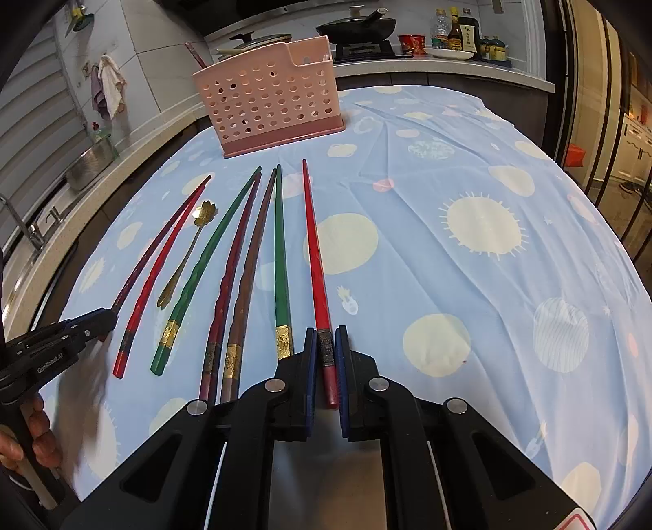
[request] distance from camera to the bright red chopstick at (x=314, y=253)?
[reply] The bright red chopstick at (x=314, y=253) sits about 6.5 in away.
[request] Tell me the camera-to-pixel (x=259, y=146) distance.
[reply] Pixel (x=259, y=146) sits about 12.5 in away.
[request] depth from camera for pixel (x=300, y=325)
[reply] I'd say 5.4 in.
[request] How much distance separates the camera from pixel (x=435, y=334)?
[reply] Its depth is about 4.6 in.
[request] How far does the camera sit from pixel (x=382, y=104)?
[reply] 14.5 in.
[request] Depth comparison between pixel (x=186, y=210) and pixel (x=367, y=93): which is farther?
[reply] The more distant is pixel (x=367, y=93).
